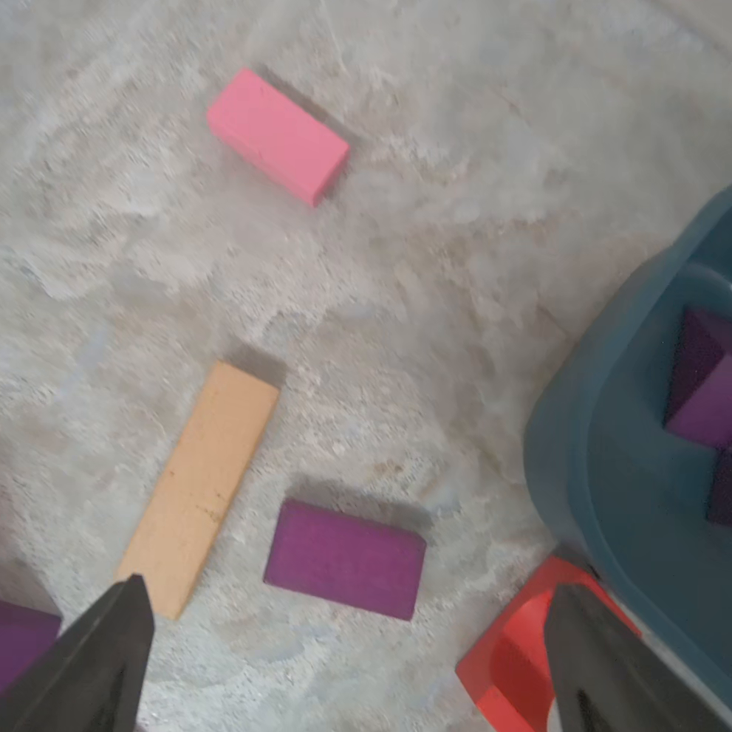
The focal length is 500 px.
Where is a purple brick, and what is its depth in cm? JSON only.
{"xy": [345, 558], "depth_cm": 19.4}
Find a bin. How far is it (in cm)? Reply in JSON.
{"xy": [580, 404], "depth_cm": 15.8}
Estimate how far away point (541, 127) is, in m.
0.25
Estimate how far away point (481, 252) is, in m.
0.23
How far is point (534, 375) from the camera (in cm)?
22.5
